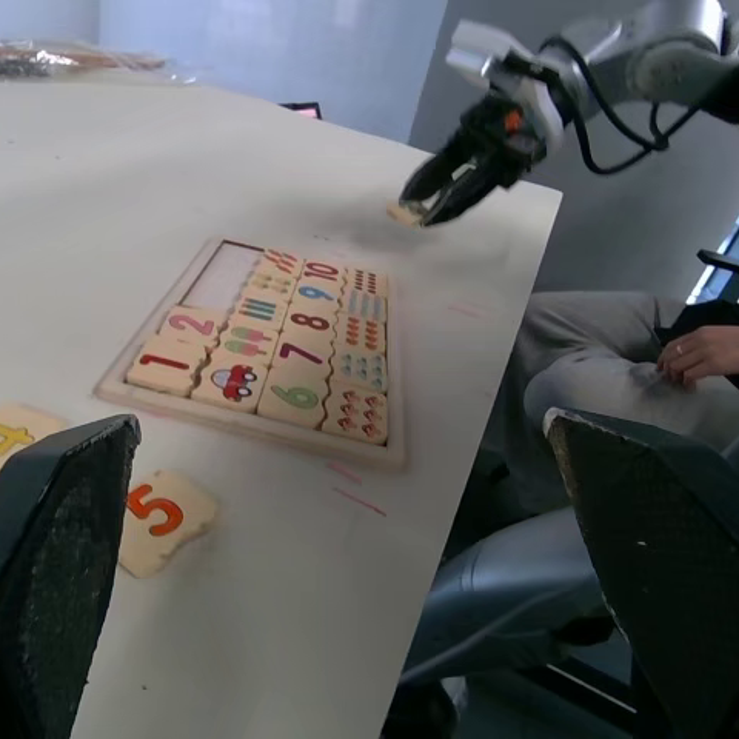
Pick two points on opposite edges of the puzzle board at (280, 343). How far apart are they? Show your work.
Real span ≈ 12.6 cm
Edge pixels: (152, 312), (400, 373)
Apparent span = √((400 − 152)² + (373 − 312)²) = 255 px
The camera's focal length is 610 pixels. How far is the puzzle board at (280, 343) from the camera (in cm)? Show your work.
Depth = focal length × real span / apparent span = 610 × 12.6 / 255 = 30.1 cm
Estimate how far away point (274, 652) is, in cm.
16.5
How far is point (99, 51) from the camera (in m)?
0.838
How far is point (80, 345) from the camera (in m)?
0.267
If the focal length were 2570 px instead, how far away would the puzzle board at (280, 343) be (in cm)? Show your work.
Depth = focal length × real span / apparent span = 2570 × 12.6 / 255 = 127.0 cm
